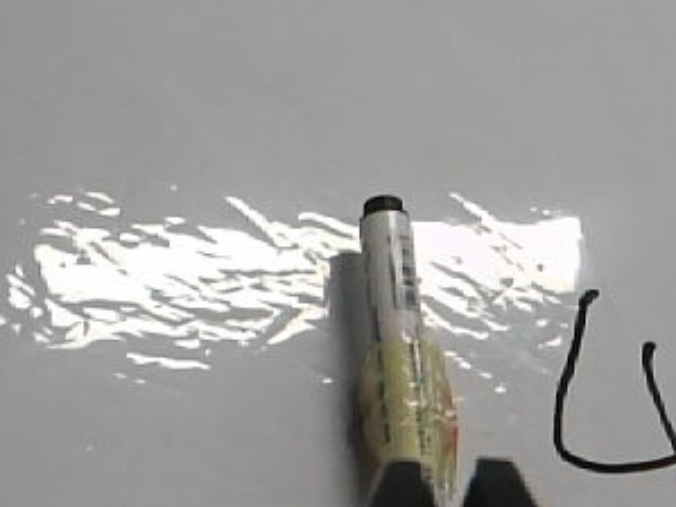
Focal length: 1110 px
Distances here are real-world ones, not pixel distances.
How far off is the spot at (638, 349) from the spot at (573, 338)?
2.5 cm
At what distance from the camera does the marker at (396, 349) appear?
32.8 cm
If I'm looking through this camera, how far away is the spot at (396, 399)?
32.1 cm
